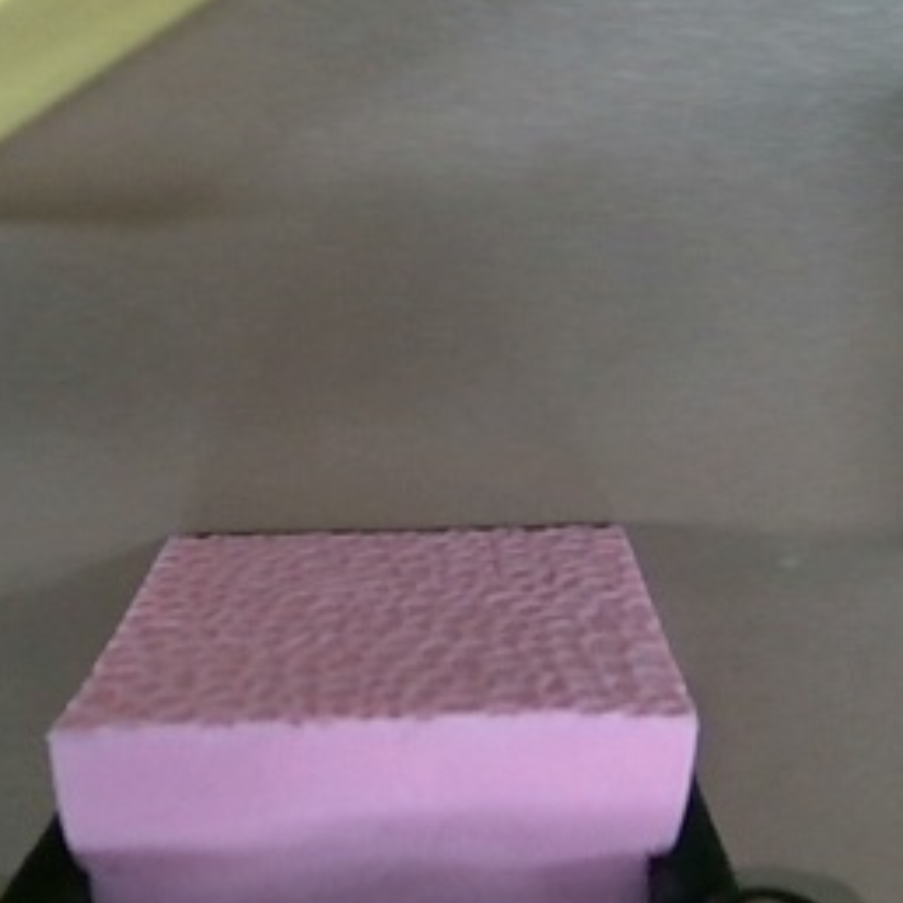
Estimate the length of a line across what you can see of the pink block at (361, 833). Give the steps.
Physical size ≈ 5.7 cm
Opposite edges: (68, 833), (673, 833)
Size in the image = 673 − 68 = 605 px
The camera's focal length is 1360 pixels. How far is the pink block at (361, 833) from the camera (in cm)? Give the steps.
Distance from the camera = focal length × physical size ÷ size in the image = 1360 × 5.7 ÷ 605 = 12.8 cm
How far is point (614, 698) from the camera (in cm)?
12.9
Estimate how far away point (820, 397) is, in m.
0.180
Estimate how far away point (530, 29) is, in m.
0.173
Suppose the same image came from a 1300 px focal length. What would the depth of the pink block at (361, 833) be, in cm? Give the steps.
Distance from the camera = focal length × physical size ÷ size in the image = 1300 × 5.7 ÷ 605 = 12.2 cm
